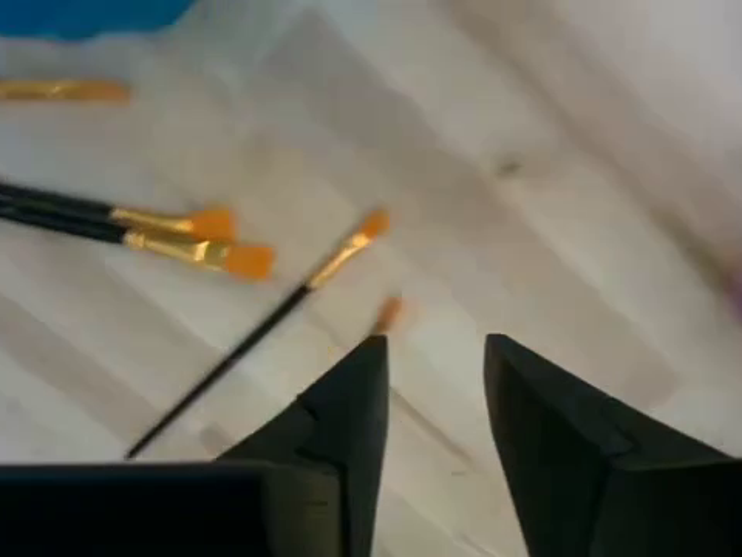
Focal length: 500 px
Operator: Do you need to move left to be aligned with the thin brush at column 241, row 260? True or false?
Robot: True.
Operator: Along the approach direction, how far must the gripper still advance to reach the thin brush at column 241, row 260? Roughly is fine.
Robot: 0.10 m.
